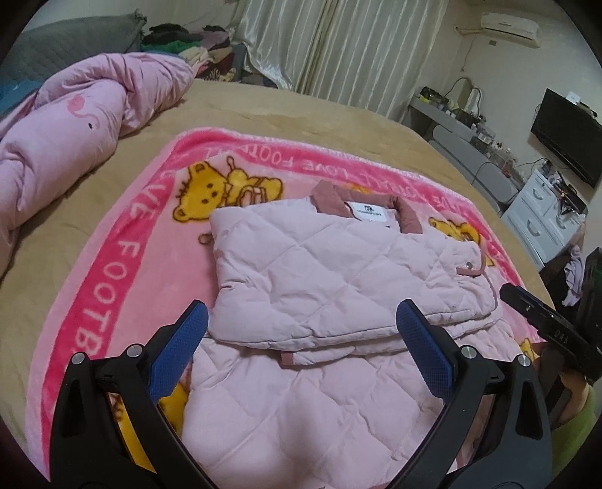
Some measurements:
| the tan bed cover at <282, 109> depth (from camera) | 94.0cm |
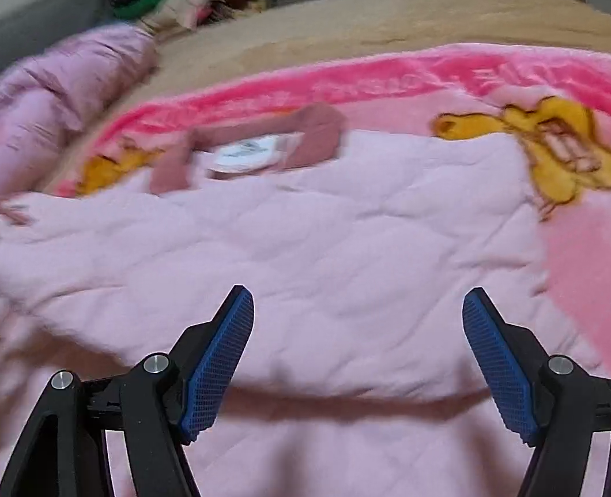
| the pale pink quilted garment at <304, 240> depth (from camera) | 22.7cm |
